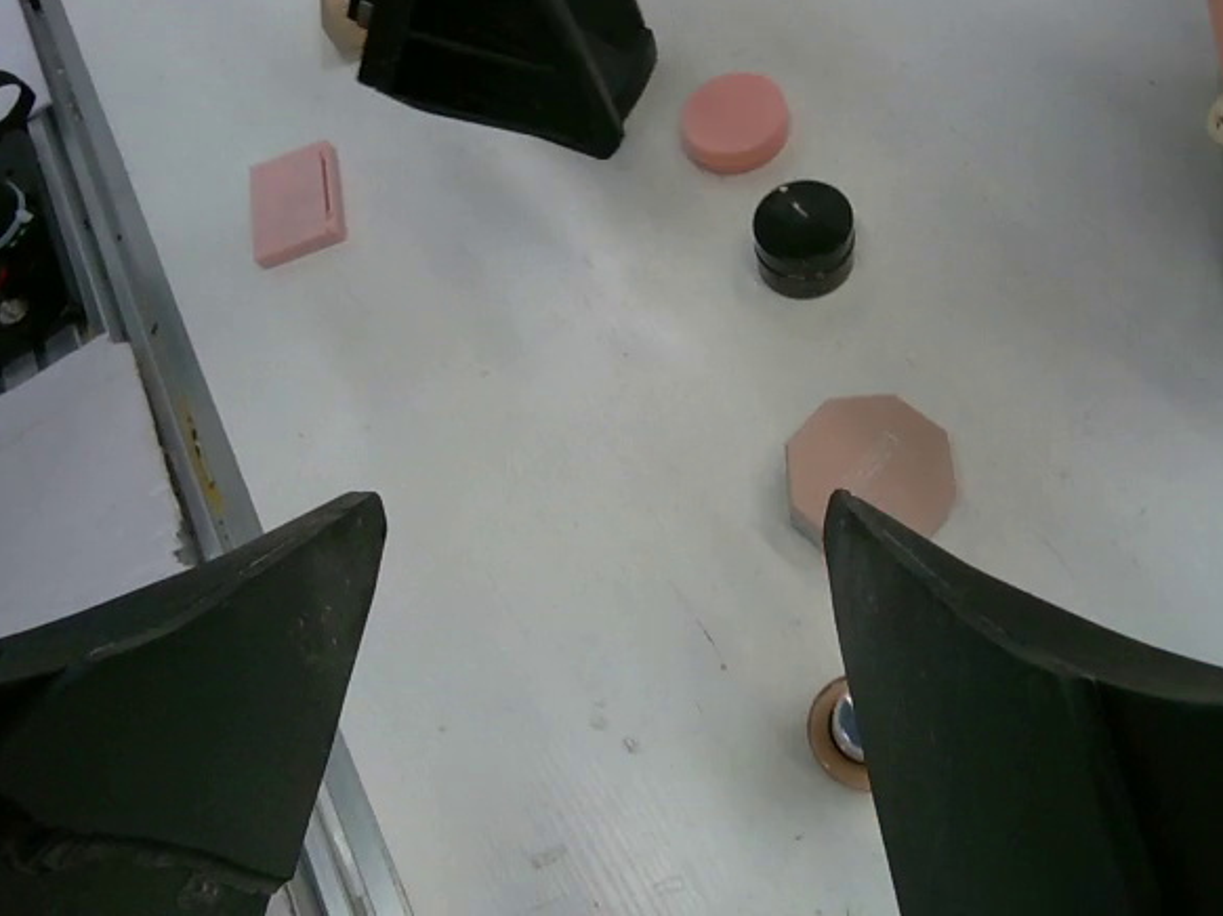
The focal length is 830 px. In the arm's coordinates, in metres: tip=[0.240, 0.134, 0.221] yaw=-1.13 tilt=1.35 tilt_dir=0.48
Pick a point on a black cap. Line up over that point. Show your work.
Black cap: pixel (801, 221)
Spot straight below the gripper: (716, 690)
Offset right in the image: about 0.051 m
Offset up in the image: about 0.196 m
Image right, in the arm's axes = (cos(yaw), sin(yaw)) = (cos(-1.13), sin(-1.13)) = (0.427, -0.904)
Image up, in the arm's axes = (-sin(yaw), cos(yaw)) = (0.904, 0.427)
Move = offset right * image right + offset up * image up = 0.051 * (0.427, -0.904) + 0.196 * (0.904, 0.427) = (0.199, 0.038) m
Target = tip + move = (0.240, 0.134) + (0.199, 0.038) = (0.439, 0.172) m
Length of the move = sqrt(0.199^2 + 0.038^2) = 0.203 m
Lined up before the move (within 0.02 m)? 0.203 >= 0.02, so no
